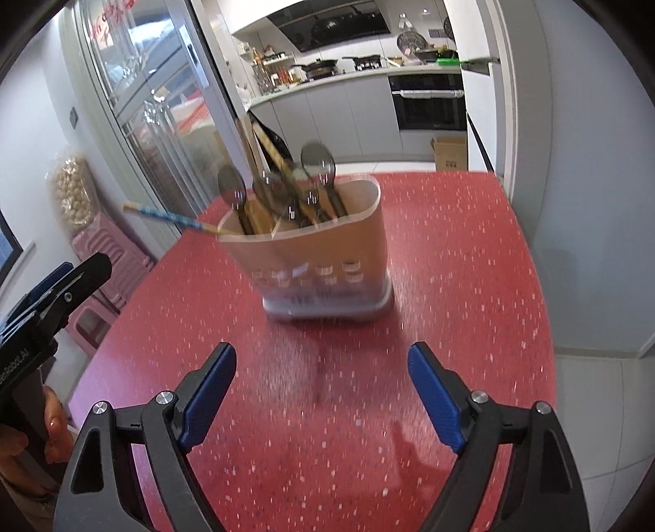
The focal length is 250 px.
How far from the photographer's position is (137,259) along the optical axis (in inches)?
49.49

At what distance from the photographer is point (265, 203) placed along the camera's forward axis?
23.3 centimetres

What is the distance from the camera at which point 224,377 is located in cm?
9.7

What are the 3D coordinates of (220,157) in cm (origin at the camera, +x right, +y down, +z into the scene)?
(-36.6, -44.2, 78.8)

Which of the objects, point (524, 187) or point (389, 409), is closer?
point (389, 409)

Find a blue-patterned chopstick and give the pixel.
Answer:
[172,216]

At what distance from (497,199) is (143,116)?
113.0 centimetres

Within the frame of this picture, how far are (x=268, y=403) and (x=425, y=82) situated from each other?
1.952m

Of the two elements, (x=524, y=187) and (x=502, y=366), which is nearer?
(x=502, y=366)

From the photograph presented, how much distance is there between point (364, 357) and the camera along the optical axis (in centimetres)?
24.8

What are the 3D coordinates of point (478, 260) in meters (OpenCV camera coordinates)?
(0.206, -0.024, 0.283)

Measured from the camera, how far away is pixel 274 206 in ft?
0.756

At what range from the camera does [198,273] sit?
446 millimetres

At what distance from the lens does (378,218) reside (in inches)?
7.78

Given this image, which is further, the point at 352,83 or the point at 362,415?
the point at 352,83

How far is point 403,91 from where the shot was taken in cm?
134.1

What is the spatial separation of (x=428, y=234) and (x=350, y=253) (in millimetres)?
192

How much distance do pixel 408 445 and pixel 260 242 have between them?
221 mm
